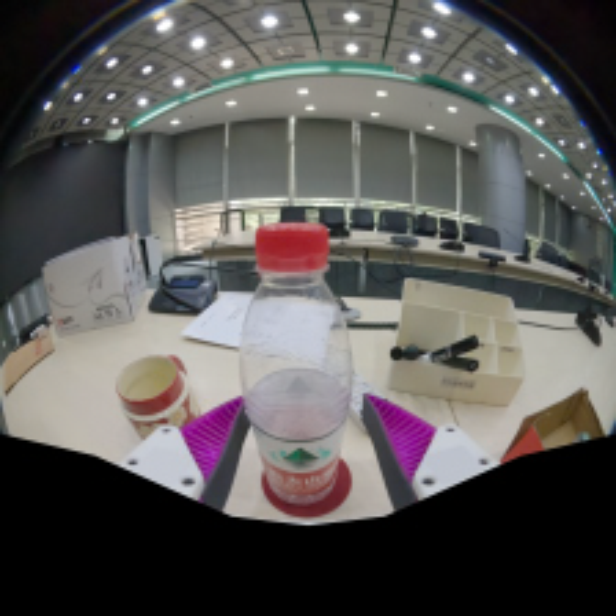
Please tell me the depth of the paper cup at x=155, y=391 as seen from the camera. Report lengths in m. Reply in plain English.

Judging by eye, the paper cup at x=155, y=391 is 0.186 metres from the camera.

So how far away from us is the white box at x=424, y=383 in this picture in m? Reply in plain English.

From the viewpoint of this photo, the white box at x=424, y=383 is 0.291 metres away.

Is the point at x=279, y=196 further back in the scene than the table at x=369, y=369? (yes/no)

yes

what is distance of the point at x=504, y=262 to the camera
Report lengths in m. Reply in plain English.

From where the picture was taken, the point at x=504, y=262 is about 1.347 metres away.

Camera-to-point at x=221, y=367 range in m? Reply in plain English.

The point at x=221, y=367 has a depth from the camera of 0.365 metres.

